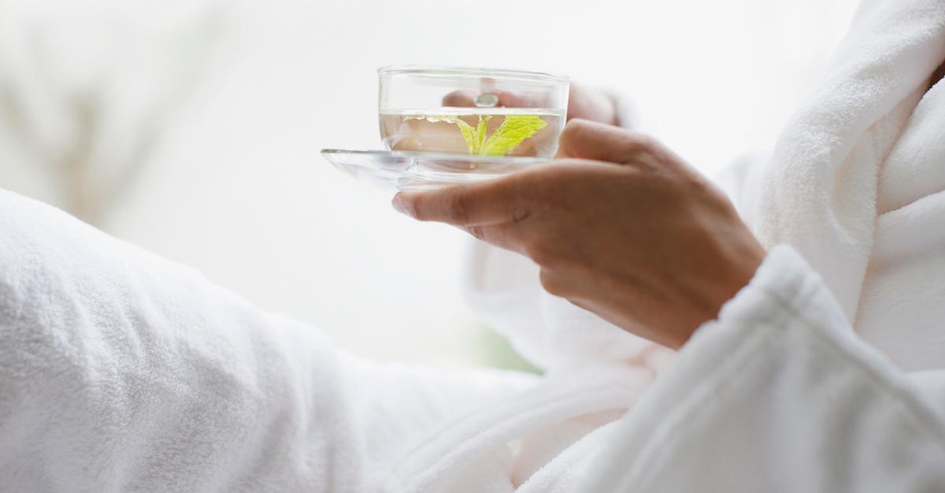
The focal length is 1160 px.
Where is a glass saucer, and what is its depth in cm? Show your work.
Pixel: (424, 166)
Edges: (321, 153), (546, 162)
Apparent size = √((546 − 321)² + (162 − 153)²) = 225 px
True size ≈ 10.9 cm
Depth = focal length × true size / apparent size = 1160 × 10.9 / 225 = 56.2 cm
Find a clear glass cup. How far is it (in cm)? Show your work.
Pixel: (472, 110)
Edges: (379, 105), (564, 116)
Apparent size = √((564 − 379)² + (116 − 105)²) = 185 px
True size ≈ 9.4 cm
Depth = focal length × true size / apparent size = 1160 × 9.4 / 185 = 58.9 cm
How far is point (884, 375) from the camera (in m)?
0.46
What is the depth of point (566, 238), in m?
0.51
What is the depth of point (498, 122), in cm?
57.3
